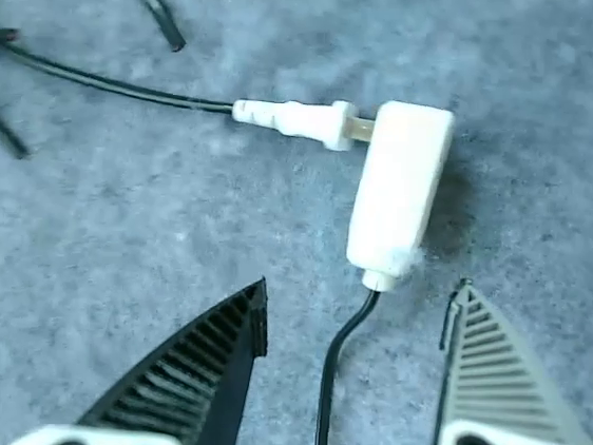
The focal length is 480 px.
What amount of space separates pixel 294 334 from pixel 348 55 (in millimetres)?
100

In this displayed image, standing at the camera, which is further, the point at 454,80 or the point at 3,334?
the point at 3,334

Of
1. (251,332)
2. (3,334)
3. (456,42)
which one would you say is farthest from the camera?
(3,334)

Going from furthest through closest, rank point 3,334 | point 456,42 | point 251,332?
point 3,334 → point 456,42 → point 251,332

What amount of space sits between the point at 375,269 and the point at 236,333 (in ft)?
0.17

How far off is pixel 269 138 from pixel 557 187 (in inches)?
3.73

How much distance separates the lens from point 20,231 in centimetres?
18.9

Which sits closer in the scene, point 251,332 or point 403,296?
point 251,332

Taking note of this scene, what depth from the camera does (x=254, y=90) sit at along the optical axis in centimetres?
16.5

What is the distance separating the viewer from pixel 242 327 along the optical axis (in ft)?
0.36

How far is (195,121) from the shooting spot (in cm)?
17.1

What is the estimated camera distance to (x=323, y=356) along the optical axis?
0.573ft

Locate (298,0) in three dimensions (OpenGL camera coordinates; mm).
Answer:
(0, 73, -159)

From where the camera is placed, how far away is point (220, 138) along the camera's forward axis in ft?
0.56

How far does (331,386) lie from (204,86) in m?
0.12

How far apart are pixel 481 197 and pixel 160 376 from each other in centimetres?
11.5

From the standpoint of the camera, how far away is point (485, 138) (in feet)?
0.51

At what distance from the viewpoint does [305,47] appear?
6.32 inches

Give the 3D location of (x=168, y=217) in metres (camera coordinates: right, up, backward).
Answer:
(-0.048, 0.002, -0.178)

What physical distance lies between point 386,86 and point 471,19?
3.2 cm

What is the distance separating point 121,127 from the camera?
176mm

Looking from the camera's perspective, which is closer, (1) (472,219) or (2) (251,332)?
(2) (251,332)

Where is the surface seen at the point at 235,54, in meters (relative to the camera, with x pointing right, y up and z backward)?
(-0.021, 0.058, -0.165)
